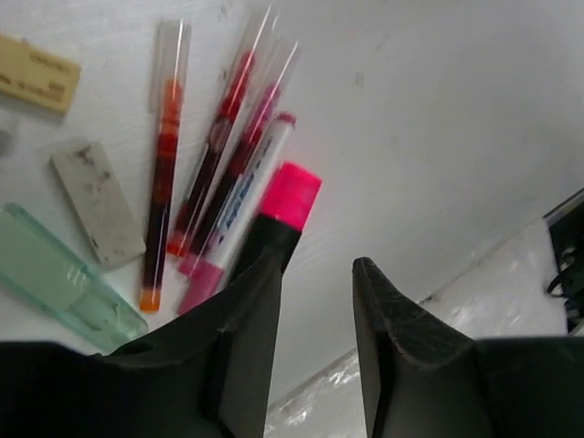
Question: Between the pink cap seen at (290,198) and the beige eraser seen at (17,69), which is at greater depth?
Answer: Farther: the pink cap

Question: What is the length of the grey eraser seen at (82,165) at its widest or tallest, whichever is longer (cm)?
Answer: Around 5.7 centimetres, longest side.

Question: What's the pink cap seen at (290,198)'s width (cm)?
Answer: About 2.6 centimetres.

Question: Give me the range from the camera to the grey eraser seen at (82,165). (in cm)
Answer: Somewhere near 19.0 centimetres.

